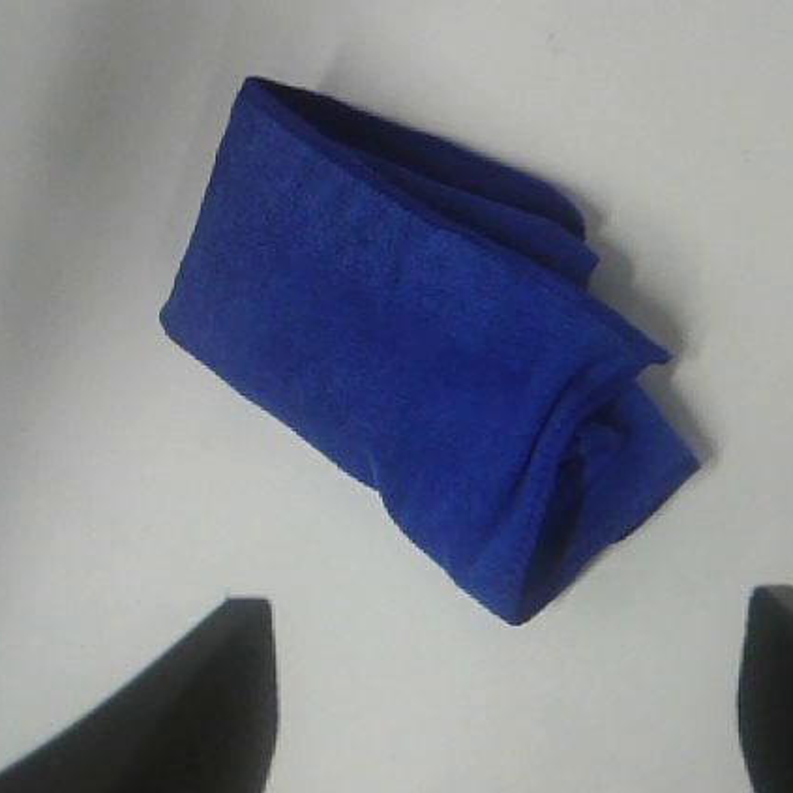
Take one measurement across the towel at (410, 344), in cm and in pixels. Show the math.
Real size ≈ 11.7 cm
Edge pixels: (321, 449), (548, 184)
Size in pixels = √((548 - 321)² + (449 - 184)²) = 349 px
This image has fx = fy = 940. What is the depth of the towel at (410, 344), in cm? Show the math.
Depth = focal length × real size / size in pixels = 940 × 11.7 / 349 = 31.5 cm
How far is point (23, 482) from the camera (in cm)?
43.6
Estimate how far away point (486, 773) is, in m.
0.352
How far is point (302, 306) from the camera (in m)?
0.307
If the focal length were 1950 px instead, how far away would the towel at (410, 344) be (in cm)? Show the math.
Depth = focal length × real size / size in pixels = 1950 × 11.7 / 349 = 65.4 cm
